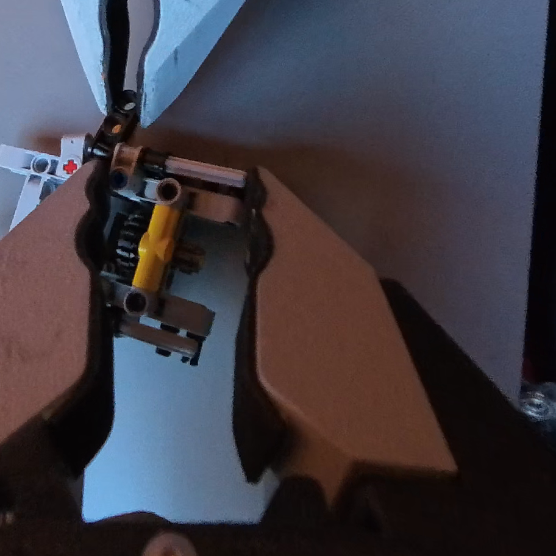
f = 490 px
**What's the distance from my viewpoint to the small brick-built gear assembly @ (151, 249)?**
approx. 13.2 cm

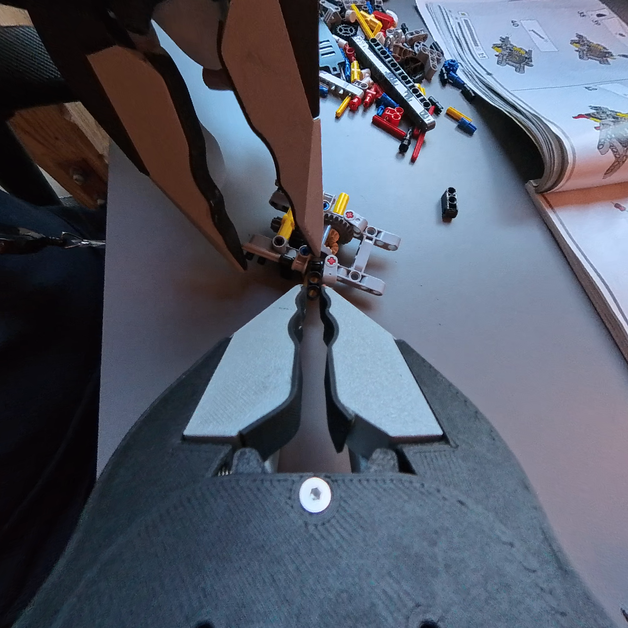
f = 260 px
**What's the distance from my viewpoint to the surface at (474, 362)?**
approx. 15.9 cm

